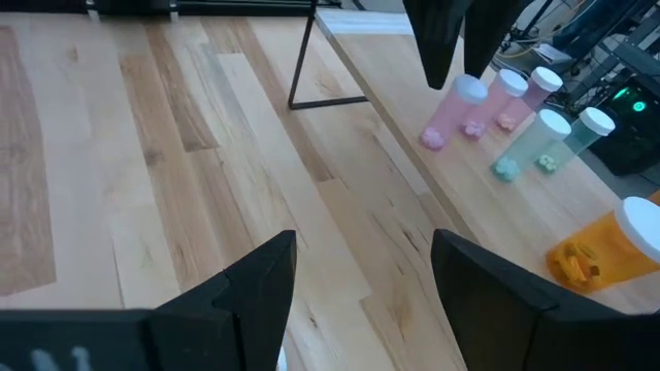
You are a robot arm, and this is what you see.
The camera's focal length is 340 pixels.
<question>Taking the pink medicine bottle near (507, 88) as zero, is the gripper's sideways error toward the camera's right or left?</question>
<answer>left</answer>
<question>If the pink medicine bottle near (507, 88) were moved halfway toward the small orange medicine bottle near (608, 254), would it then be left of the small orange medicine bottle near (608, 254) in the camera's view?</question>
<answer>yes</answer>
<question>Suppose you trimmed away the left half of the picture. Would most of the small orange medicine bottle near (608, 254) remain?</question>
<answer>yes</answer>
